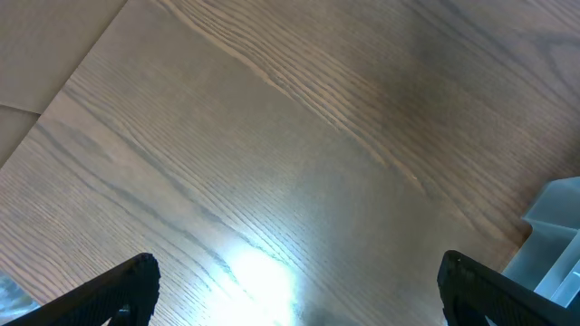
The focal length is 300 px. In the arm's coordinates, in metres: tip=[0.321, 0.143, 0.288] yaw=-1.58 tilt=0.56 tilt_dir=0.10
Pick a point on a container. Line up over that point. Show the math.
Container: at (554, 237)
Spot straight below the gripper: (306, 211)
Offset right in the image ≈ 0.282 m
Offset up in the image ≈ -0.025 m
Image right, in the arm's axes = (cos(yaw), sin(yaw)) = (cos(-1.58), sin(-1.58)) = (-0.009, -1.000)
Image up, in the arm's axes = (-sin(yaw), cos(yaw)) = (1.000, -0.009)
Move = offset right × image right + offset up × image up = 0.282 × (-0.009, -1.000) + (-0.025) × (1.000, -0.009) = (-0.028, -0.282) m
Goal = tip + move = (0.321, 0.143) + (-0.028, -0.282) = (0.293, -0.139) m
Length of the move = √((-0.028)² + (-0.282)²) = 0.283 m
Already lined up (within 0.02 m)? 0.283 ≥ 0.02, so no
